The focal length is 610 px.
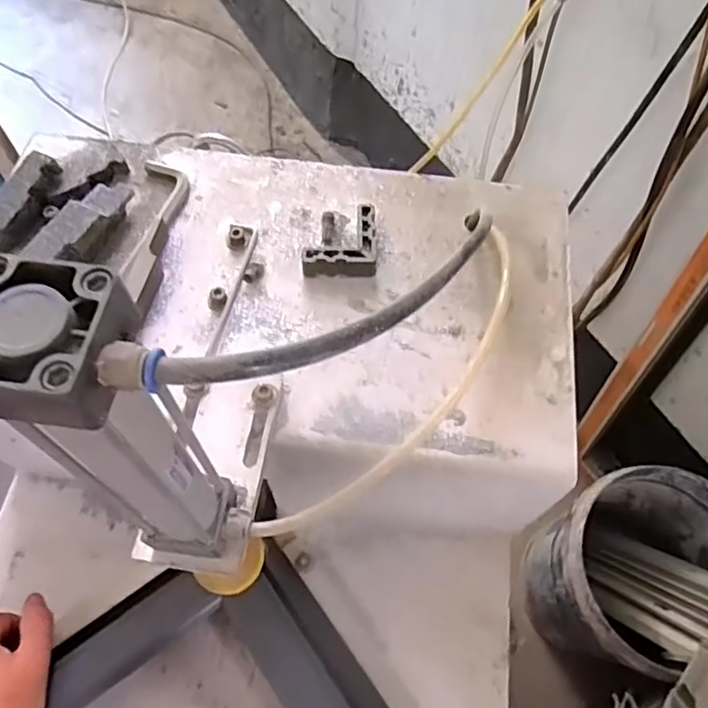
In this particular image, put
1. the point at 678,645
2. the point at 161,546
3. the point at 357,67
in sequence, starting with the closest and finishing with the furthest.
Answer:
the point at 161,546, the point at 678,645, the point at 357,67

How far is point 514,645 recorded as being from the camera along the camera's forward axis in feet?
4.076

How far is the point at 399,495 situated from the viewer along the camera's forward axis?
1.964 feet

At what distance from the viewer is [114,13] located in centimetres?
210.8

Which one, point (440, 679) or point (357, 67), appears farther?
point (357, 67)

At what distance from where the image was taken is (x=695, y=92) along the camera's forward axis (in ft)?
2.474

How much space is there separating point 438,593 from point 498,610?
5.6 cm

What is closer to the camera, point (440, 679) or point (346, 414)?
point (346, 414)

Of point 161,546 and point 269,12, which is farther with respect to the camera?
point 269,12

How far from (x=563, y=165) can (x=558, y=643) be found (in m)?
0.903

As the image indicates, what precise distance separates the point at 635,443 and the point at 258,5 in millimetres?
1666

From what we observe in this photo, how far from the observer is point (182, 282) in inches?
19.37

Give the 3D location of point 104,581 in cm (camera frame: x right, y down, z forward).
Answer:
(-23.3, 21.2, 56.7)

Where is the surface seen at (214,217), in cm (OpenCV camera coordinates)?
(-11.9, -11.7, 52.2)

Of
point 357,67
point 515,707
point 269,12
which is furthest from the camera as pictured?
point 269,12

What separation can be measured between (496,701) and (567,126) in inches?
33.69

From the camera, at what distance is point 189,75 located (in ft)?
6.641

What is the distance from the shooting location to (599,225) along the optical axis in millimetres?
1063

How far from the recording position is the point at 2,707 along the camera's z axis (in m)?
0.430

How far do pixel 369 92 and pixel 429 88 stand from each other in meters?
0.313

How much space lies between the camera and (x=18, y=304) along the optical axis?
18.1 centimetres

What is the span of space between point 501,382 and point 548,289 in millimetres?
93

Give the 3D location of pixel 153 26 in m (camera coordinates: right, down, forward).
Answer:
(-0.693, -1.130, 2.099)
